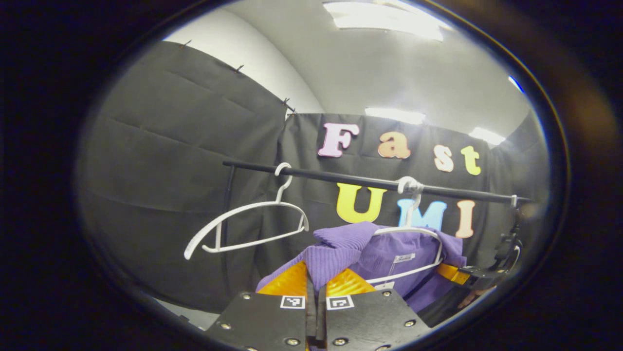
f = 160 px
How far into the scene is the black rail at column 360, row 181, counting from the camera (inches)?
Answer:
10.5
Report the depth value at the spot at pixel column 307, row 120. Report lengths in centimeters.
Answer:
128.2
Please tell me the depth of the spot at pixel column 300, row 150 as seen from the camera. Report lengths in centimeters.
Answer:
117.1
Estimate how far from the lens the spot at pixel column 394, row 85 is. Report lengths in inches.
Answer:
74.4
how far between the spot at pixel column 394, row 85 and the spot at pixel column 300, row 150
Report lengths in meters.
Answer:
2.266
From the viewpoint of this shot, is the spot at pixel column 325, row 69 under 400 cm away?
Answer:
yep
